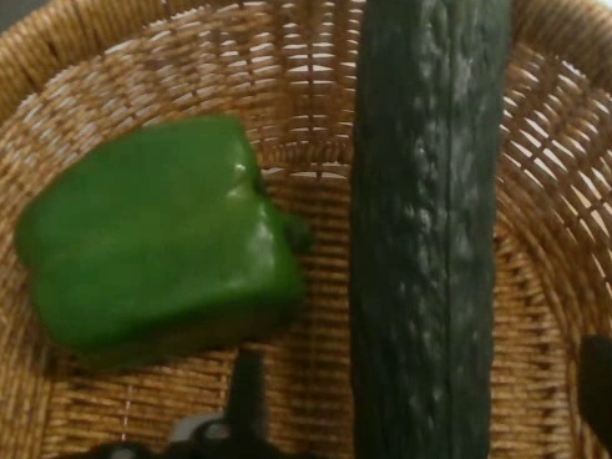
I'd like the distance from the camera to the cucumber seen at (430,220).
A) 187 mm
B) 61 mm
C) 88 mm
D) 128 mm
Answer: A
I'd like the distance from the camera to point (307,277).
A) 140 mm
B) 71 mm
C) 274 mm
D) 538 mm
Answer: C
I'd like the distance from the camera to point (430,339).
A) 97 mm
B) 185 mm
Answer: B
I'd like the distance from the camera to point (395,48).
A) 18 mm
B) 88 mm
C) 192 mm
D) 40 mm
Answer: C
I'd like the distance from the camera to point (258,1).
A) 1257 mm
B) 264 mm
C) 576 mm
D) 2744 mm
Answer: B
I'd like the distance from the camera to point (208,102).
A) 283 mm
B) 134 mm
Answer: A
